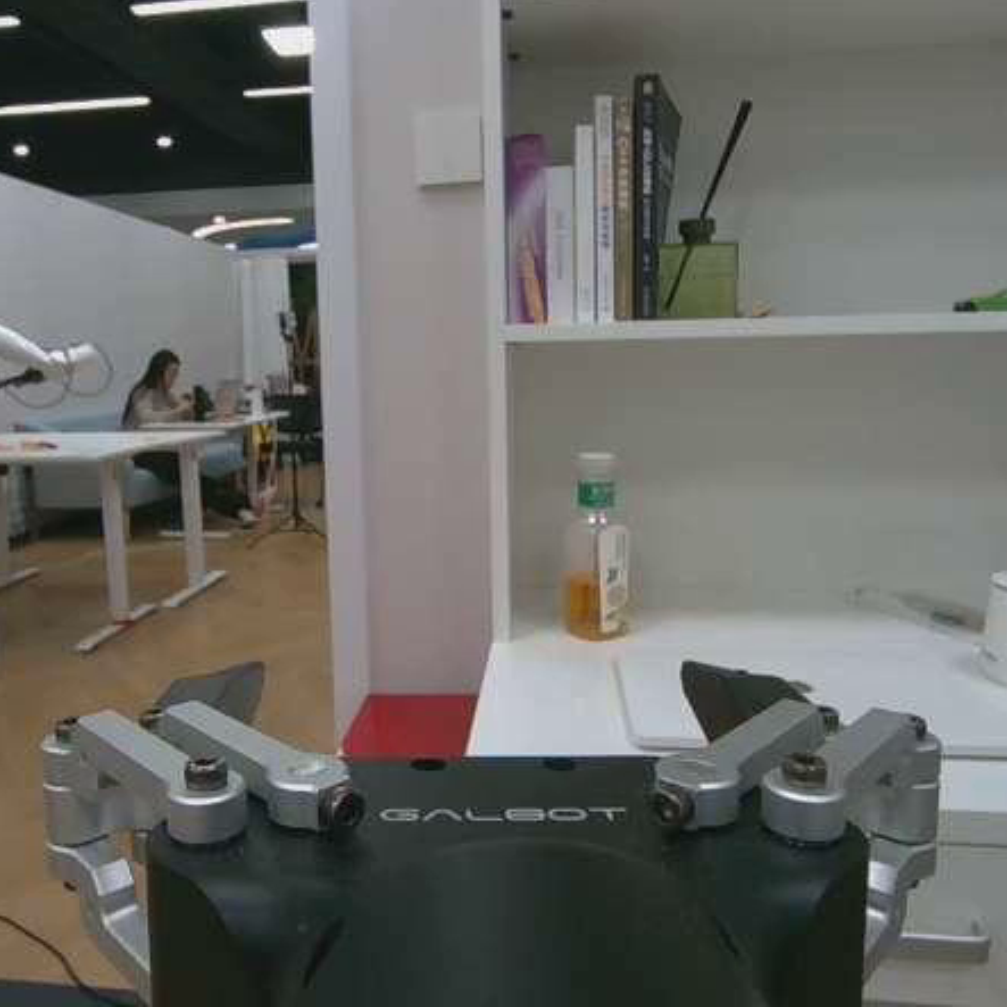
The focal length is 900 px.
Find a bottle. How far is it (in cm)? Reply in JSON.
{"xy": [594, 580], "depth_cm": 97.3}
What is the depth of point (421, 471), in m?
1.230
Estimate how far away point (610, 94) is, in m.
1.110
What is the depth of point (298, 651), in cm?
334.9
